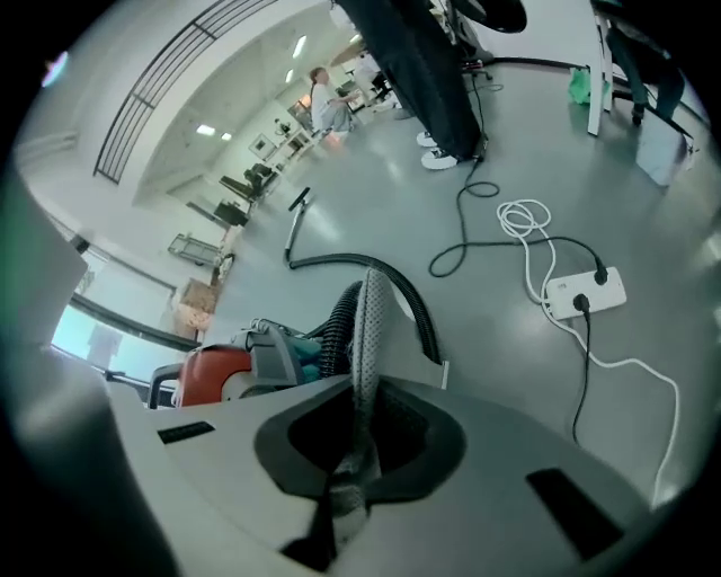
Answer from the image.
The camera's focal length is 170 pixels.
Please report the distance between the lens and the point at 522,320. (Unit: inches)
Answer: 12.0
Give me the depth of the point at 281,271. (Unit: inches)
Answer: 40.1
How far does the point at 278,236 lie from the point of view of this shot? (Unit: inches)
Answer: 52.8
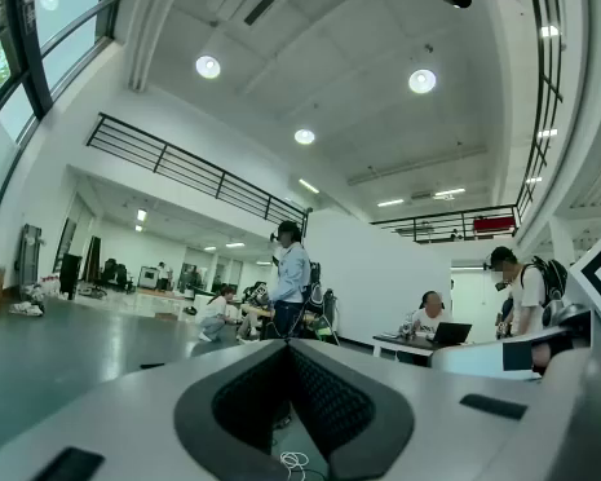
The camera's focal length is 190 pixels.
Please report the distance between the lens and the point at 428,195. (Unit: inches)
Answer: 248.2
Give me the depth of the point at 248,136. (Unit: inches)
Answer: 188.5
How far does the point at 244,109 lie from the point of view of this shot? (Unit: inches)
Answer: 172.1
